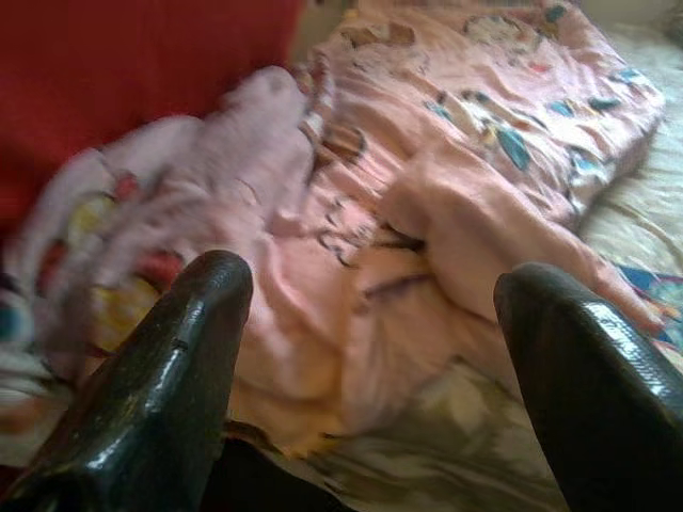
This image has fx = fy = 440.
I'd like the distance from the camera to the spot at x=394, y=222. A rough figure will do. Say it as you would aloud.

Three hundred seventy-one millimetres.

what is distance of the spot at x=575, y=223 to the camera
A rough figure will do. Say it as you would aloud.

Four hundred forty-nine millimetres.

Which one is closer to the lens, the spot at x=404, y=158 or the spot at x=53, y=442, in this image?

The spot at x=53, y=442.

If you stretched a string from the spot at x=404, y=158 straight to the spot at x=53, y=442, how long would it be? A rough figure will do. Say it as you would aloud.

Five hundred twenty-four millimetres.

For my depth test, please say which of the spot at x=284, y=406 and the spot at x=653, y=161 is the farther object.

The spot at x=653, y=161.

Next, the distance between the spot at x=575, y=223 and the spot at x=653, y=161. A rough figure will do. Say it as you would aloud.

Three hundred thirty-two millimetres.

